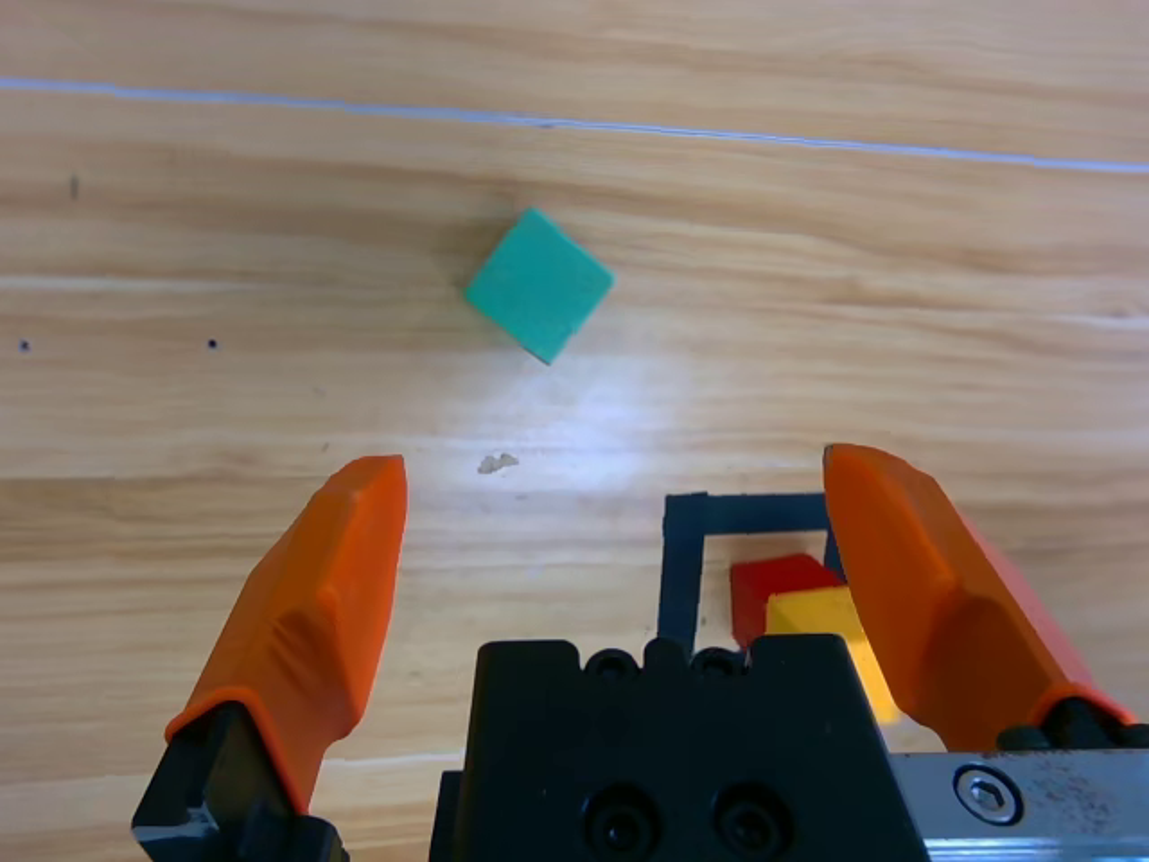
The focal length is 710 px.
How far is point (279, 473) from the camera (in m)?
0.291
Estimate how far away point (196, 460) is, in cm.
28.4
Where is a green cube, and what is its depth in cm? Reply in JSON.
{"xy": [537, 284], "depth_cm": 25.0}
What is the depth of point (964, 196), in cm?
30.8
